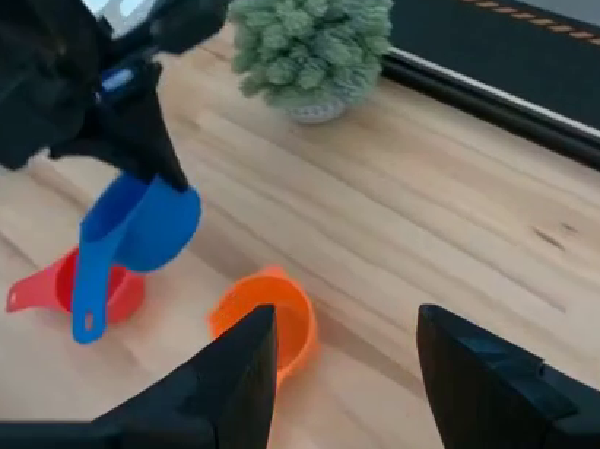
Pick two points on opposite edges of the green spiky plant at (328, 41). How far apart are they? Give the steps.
Physical size ~ 14.2 cm
Opposite edges: (235, 41), (389, 41)
Size in the image = 389 - 235 = 154 px
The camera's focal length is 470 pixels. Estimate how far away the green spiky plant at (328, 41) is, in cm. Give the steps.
Depth = focal length * physical size / size in the image = 470 * 14.2 / 154 = 43.3 cm
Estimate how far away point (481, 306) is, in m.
0.40
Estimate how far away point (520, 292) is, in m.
0.40
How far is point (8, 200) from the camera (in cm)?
56.7
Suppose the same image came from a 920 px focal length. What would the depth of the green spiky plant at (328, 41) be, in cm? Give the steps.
Depth = focal length * physical size / size in the image = 920 * 14.2 / 154 = 84.8 cm
